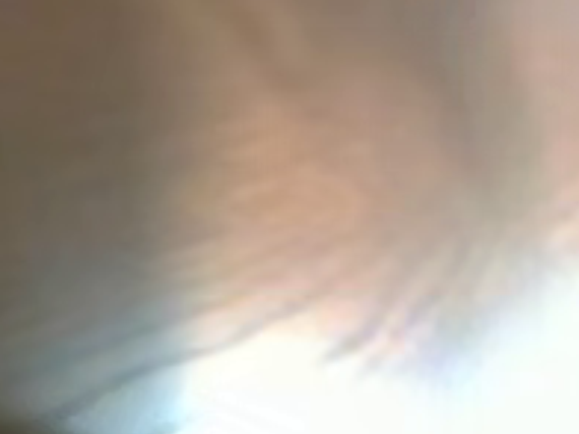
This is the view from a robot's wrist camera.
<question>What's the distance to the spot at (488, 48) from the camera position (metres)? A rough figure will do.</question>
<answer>0.58 m</answer>
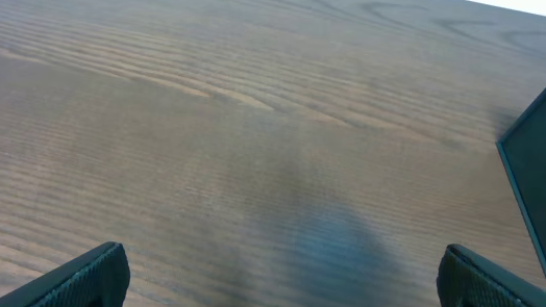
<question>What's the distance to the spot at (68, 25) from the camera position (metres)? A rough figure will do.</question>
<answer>0.36 m</answer>
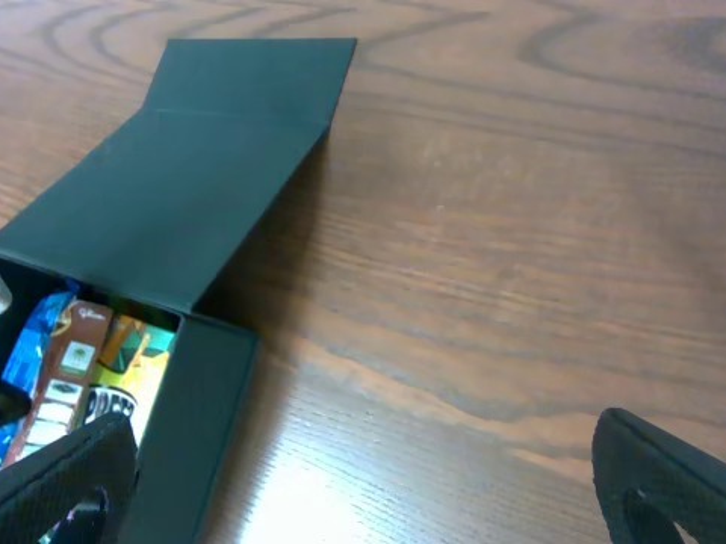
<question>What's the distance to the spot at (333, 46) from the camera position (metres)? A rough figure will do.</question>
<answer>0.39 m</answer>
